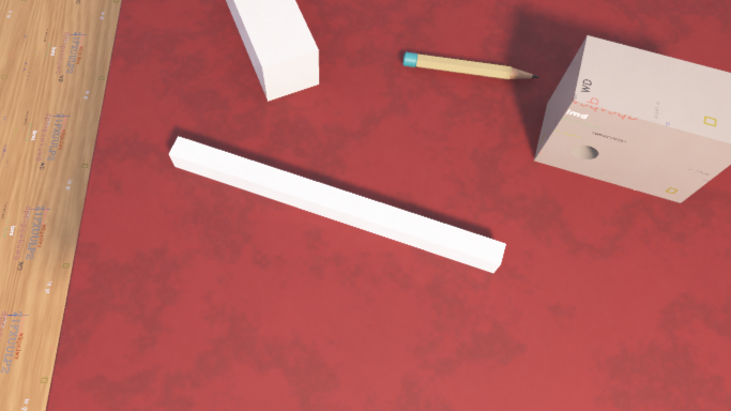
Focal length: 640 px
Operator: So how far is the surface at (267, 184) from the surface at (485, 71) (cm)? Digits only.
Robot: 19.3
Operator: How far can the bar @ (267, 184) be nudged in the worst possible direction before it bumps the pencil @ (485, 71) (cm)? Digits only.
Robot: 12.4
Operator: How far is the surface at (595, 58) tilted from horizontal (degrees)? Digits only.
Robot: 0
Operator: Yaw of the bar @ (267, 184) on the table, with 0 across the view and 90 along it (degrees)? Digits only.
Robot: 18
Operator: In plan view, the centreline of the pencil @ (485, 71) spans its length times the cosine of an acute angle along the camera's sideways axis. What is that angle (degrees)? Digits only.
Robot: 8
